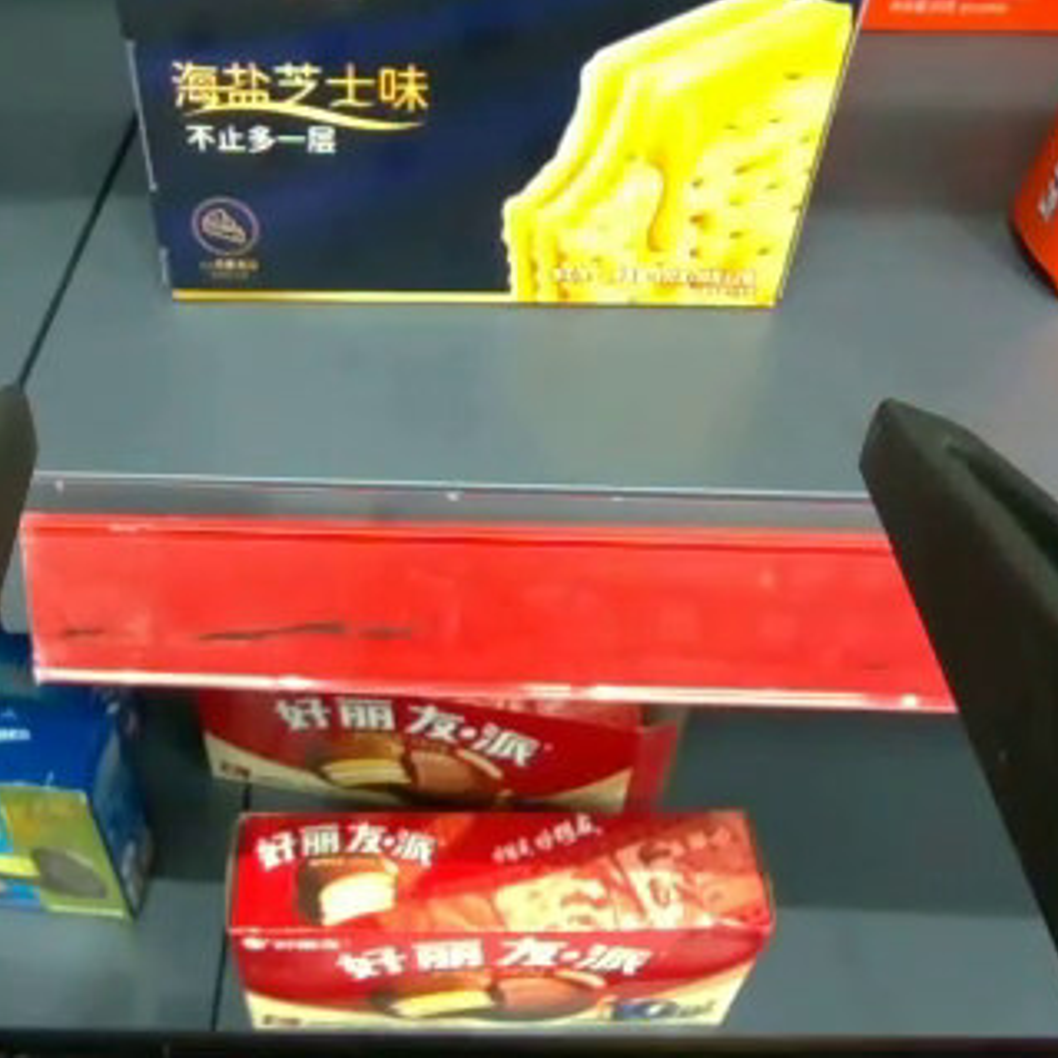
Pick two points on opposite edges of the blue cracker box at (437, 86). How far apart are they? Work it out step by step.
Real span ≈ 16.6 cm
Endpoints: (134, 86), (840, 86)
Span in the image = 840 − 134 = 706 px
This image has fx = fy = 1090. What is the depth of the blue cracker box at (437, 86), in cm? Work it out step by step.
Depth = focal length × real span ÷ span in the image = 1090 × 16.6 ÷ 706 = 25.6 cm
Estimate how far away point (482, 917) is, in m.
0.494
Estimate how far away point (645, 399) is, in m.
0.267
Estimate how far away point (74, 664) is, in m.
0.252
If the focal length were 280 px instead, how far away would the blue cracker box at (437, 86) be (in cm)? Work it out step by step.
Depth = focal length × real span ÷ span in the image = 280 × 16.6 ÷ 706 = 6.6 cm
